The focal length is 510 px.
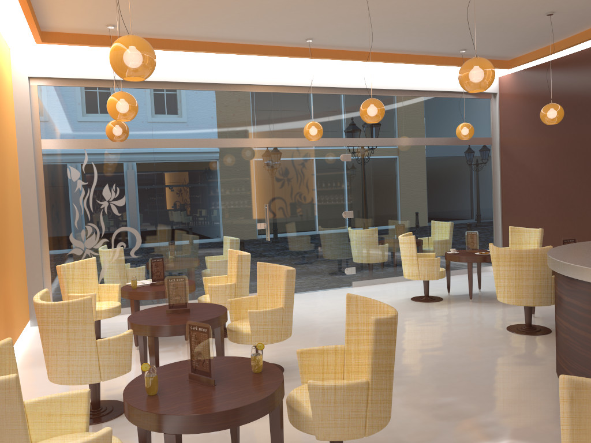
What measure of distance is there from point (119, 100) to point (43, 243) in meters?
3.40

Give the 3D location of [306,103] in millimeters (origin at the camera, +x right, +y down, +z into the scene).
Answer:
(191, -2001, 8676)

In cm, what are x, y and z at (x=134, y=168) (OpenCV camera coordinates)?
(-243, -81, 773)

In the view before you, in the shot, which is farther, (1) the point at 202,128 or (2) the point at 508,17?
(1) the point at 202,128

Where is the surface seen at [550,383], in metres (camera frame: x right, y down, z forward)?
(2.15, 1.37, 4.32)

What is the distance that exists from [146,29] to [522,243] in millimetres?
6538

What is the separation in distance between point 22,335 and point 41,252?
121cm

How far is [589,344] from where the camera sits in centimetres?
361

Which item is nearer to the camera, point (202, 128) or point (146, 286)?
point (146, 286)

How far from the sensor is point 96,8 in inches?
238

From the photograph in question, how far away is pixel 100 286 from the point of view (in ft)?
21.2

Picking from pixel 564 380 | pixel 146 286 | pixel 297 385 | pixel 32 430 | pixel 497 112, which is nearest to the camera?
pixel 564 380

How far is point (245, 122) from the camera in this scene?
27.3 ft

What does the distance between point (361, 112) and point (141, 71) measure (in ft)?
10.6

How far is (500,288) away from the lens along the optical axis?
19.2 ft

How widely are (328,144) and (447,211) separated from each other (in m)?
2.76

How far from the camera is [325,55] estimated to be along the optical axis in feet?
26.9

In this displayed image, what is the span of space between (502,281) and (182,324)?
3.65 m

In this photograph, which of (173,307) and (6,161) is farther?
(6,161)

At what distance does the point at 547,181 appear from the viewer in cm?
903

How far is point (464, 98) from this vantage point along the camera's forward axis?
982 cm

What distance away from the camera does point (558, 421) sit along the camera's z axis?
11.9 ft

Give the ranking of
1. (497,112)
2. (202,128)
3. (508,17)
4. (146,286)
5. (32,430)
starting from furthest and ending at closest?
(497,112) > (202,128) > (508,17) > (146,286) > (32,430)
